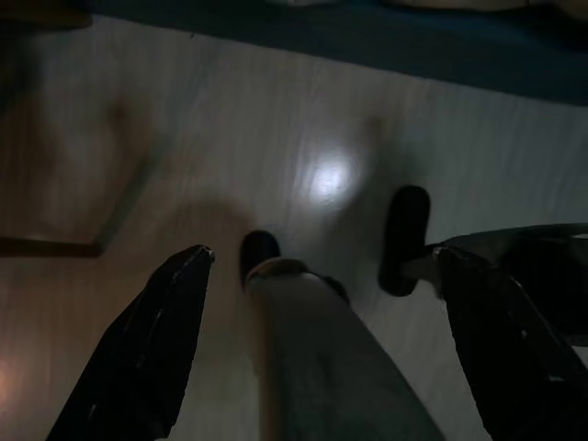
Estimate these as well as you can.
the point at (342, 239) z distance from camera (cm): 66
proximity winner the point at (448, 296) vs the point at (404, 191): point at (448, 296)
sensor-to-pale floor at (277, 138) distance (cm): 62
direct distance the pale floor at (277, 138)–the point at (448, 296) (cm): 54
